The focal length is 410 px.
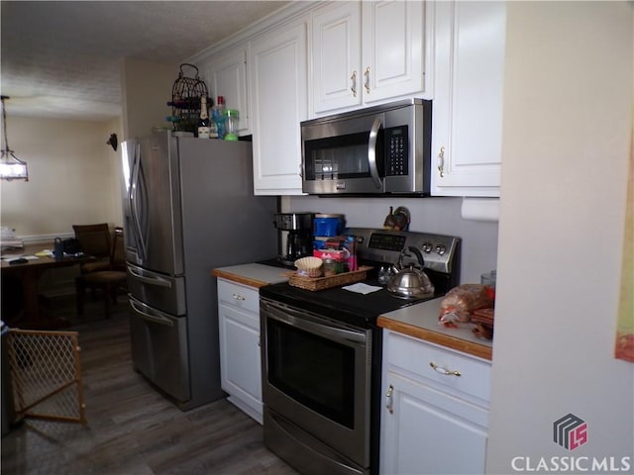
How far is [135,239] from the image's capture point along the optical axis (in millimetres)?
2752

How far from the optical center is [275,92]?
2395 millimetres

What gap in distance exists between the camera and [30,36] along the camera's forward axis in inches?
102

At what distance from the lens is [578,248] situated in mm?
792

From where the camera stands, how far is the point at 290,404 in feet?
6.22

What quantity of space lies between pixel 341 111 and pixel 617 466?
1.72 meters

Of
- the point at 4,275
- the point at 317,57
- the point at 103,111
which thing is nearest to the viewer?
the point at 317,57

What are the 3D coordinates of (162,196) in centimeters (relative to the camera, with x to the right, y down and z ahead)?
(-91, -24, 244)

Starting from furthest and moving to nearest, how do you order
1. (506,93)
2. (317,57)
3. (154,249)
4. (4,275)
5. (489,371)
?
(4,275) > (154,249) > (317,57) > (489,371) > (506,93)

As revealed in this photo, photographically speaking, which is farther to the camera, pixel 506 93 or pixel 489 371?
pixel 489 371

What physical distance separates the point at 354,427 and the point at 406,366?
0.34 m

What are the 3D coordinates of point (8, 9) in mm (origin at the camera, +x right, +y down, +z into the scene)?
(-1653, -1223, 2203)

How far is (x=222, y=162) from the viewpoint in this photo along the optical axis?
255cm

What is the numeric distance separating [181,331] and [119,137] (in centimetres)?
377

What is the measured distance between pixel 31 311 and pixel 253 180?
9.35 ft

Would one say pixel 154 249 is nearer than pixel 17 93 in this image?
Yes

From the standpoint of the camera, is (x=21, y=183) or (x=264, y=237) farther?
(x=21, y=183)

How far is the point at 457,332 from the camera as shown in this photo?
137 centimetres

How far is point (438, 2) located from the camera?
1.60m

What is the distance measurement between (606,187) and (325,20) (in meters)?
1.72

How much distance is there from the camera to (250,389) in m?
2.34

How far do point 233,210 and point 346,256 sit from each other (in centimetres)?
89

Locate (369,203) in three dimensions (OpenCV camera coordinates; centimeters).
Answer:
(30, -19, 234)
